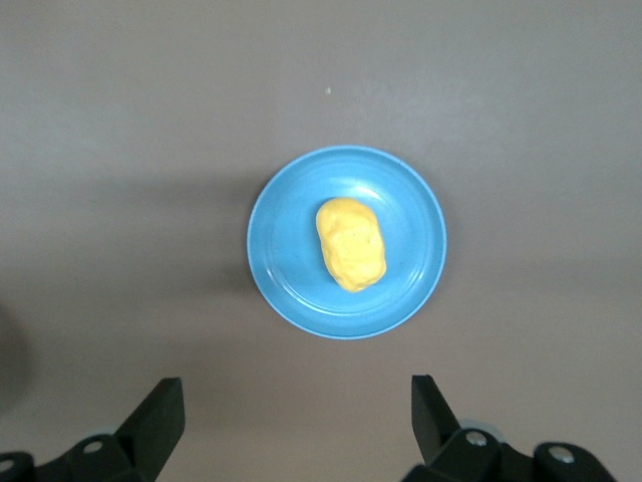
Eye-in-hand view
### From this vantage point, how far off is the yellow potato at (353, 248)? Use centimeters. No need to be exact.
The yellow potato at (353, 248) sits about 35 cm away.

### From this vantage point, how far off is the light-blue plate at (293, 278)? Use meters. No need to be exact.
It's about 0.41 m away.

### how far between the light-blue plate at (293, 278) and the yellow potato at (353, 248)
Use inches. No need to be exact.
Best guess: 3 in.

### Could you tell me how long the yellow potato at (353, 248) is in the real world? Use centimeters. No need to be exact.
About 9 cm.

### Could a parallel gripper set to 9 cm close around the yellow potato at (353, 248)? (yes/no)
Yes.

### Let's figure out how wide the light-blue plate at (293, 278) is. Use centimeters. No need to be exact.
About 19 cm across.

